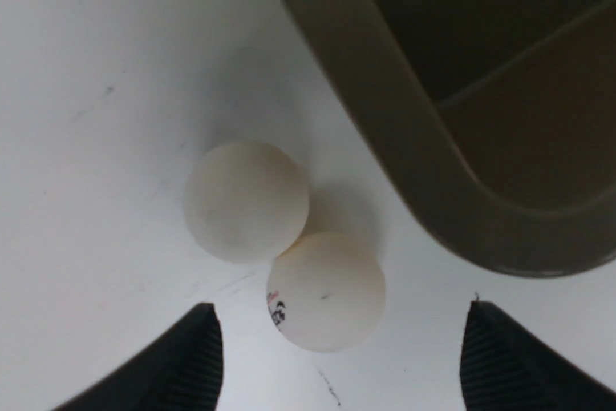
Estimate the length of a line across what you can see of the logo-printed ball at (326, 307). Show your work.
Physical size ~ 3.9 cm
Edges: (326, 232), (326, 352)
Size in the image = 352 - 232 = 120 px
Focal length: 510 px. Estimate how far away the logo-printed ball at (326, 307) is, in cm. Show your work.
Distance = focal length * physical size / size in the image = 510 * 3.9 / 120 = 16.6 cm
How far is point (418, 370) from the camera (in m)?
0.20
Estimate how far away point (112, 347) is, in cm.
18.8
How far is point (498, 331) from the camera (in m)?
0.10
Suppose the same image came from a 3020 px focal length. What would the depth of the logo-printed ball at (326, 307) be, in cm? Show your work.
Distance = focal length * physical size / size in the image = 3020 * 3.9 / 120 = 98.2 cm
